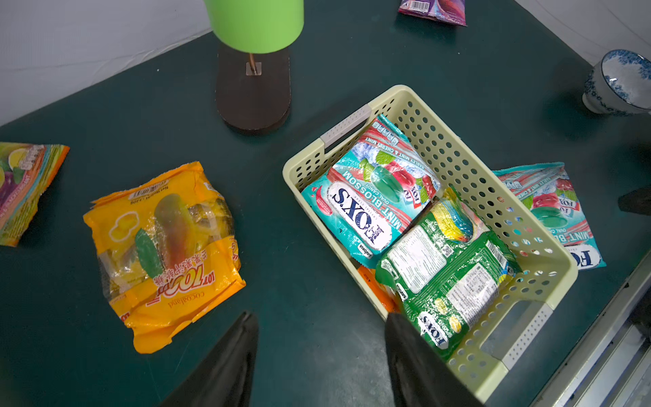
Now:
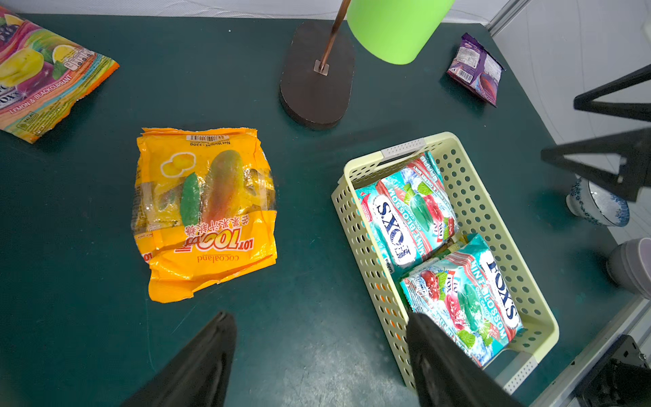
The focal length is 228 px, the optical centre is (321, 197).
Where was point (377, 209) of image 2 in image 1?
[333, 199]
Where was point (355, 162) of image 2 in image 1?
[294, 160]
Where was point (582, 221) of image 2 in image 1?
[609, 118]
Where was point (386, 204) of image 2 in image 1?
[342, 190]
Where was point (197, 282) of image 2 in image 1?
[174, 326]
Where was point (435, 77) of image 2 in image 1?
[388, 21]
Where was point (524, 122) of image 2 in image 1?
[510, 28]
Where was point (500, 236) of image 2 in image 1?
[485, 179]
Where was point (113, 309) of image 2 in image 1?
[119, 366]
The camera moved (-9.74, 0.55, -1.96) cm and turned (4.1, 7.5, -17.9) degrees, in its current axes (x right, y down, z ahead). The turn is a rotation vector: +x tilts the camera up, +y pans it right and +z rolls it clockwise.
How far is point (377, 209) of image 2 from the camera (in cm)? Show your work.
Match in image 1: (333, 199)
Lens distortion: small
Corrected for the turn = (333, 199) rotated by (-4.1, -7.5, 17.9) degrees = (300, 214)
Parallax in x = 300 - 377 = -77 px
Pixels from centre = 300 - 321 = -21 px
Depth = (focal length * move right - pixels from centre * move ahead) / parallax = (228 * (-9.74) - (-21) * (-1.96)) / (-77) = (-2220.72 - 41.16) / (-77) = -2261.88 / (-77) = 29.4 cm
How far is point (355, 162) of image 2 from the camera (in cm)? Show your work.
Match in image 1: (294, 160)
Lens distortion: small
Corrected for the turn = (294, 160) rotated by (-4.1, -7.5, 17.9) degrees = (274, 165)
Parallax in x = 274 - 355 = -81 px
Pixels from centre = 274 - 321 = -47 px
Depth = (focal length * move right - pixels from centre * move ahead) / parallax = (228 * (-9.74) - (-47) * (-1.96)) / (-81) = (-2220.72 - 92.12) / (-81) = -2312.84 / (-81) = 28.6 cm
